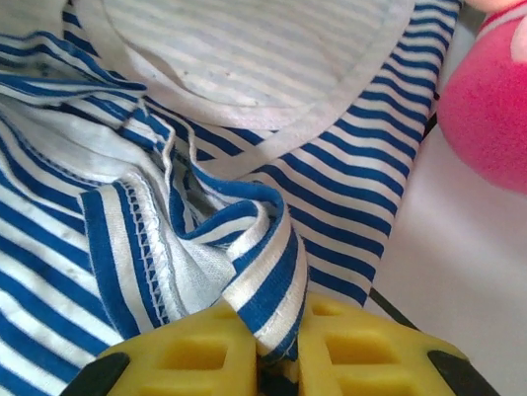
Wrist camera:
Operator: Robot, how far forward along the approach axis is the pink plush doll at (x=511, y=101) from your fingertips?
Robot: approx. 65 millimeters
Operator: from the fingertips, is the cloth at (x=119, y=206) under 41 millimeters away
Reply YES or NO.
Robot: NO
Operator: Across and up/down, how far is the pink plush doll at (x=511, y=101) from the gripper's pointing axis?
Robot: right 84 millimeters, up 33 millimeters
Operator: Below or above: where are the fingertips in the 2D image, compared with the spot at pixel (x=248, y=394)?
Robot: above
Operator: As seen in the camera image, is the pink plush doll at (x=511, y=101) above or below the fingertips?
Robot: above
